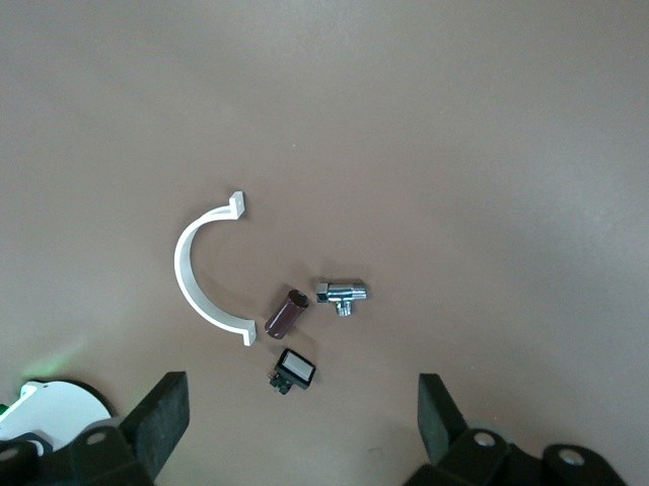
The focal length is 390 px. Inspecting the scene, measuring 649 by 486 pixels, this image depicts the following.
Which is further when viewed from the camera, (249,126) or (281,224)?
(281,224)

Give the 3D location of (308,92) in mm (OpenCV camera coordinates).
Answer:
(-19, -159, 401)

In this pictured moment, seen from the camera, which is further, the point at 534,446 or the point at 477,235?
the point at 534,446

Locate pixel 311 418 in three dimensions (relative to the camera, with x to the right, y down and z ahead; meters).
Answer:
(-0.023, 0.247, 0.564)

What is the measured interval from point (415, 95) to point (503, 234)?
6.78 inches

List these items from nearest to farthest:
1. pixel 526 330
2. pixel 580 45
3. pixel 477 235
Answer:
pixel 580 45, pixel 477 235, pixel 526 330

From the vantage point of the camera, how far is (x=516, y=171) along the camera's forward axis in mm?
392

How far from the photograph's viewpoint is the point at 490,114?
0.378 meters

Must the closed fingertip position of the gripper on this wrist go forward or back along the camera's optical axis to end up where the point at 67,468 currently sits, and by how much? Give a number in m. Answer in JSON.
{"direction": "back", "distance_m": 0.067}

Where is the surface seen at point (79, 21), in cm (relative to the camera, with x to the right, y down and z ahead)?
(-26.5, -24.2, 41.7)

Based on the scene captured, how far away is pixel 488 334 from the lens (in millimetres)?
464

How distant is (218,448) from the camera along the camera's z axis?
0.623 meters

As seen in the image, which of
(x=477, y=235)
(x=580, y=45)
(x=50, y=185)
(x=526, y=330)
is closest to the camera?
(x=580, y=45)

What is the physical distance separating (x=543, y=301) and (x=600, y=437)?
211 millimetres

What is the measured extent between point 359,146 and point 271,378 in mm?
332

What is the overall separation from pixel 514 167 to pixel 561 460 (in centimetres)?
35.0

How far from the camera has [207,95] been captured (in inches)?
16.58

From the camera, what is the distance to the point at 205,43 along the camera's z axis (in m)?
0.402

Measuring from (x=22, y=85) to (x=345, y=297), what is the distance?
45.1 centimetres

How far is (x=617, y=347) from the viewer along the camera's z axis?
0.441 metres

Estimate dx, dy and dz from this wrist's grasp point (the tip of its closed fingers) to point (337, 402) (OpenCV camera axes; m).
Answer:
(0.023, 0.153, 0.380)

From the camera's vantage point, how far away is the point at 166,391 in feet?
0.436

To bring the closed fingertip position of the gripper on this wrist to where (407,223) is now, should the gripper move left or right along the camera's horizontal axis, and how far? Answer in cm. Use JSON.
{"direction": "right", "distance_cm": 9.7}

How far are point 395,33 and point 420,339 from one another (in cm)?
33.9

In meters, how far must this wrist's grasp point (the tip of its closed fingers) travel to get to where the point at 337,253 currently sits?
0.303

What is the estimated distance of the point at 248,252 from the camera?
0.482 meters

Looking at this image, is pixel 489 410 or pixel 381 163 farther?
pixel 489 410
